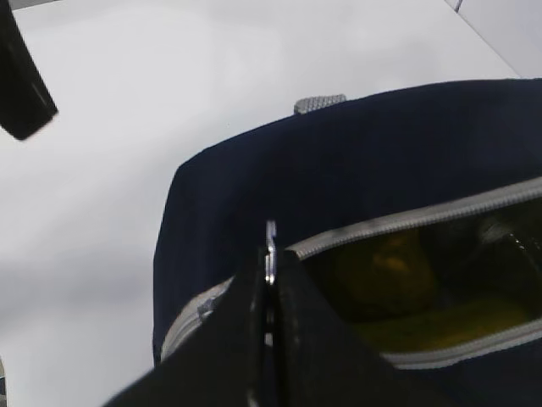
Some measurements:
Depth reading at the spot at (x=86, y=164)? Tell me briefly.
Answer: Around 410 millimetres.
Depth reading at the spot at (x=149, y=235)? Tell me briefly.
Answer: Around 372 millimetres.
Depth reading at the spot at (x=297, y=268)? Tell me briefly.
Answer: Around 102 millimetres.
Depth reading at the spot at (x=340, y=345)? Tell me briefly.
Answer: Around 72 millimetres.
